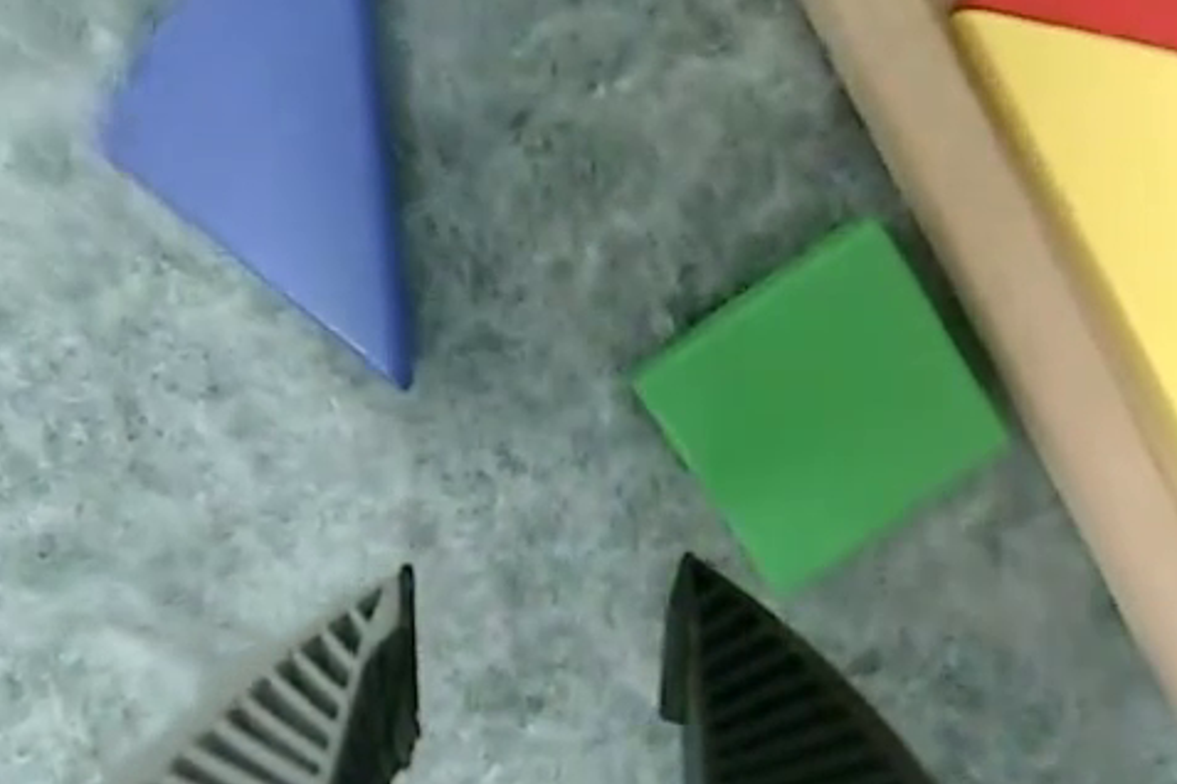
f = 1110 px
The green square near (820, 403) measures 4.1 centimeters across.
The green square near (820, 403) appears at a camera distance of 14.0 centimeters.
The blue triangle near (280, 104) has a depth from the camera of 13.0 centimeters.
